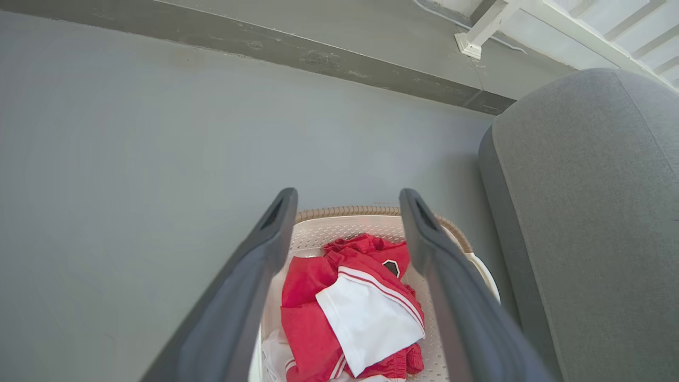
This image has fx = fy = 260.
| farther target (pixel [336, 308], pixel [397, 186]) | pixel [397, 186] |
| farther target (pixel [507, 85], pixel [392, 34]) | pixel [507, 85] |
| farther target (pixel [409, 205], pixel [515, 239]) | pixel [515, 239] |
